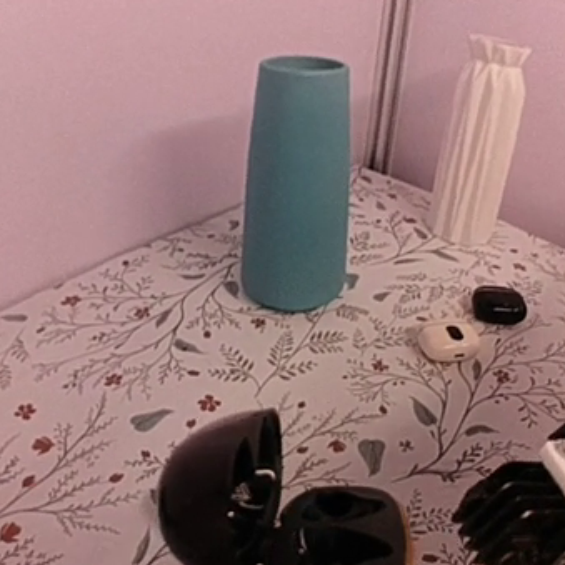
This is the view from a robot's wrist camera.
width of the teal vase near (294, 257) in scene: 8.5 cm
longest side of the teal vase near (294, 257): 22.0 cm
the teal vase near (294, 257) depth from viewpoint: 47.6 cm
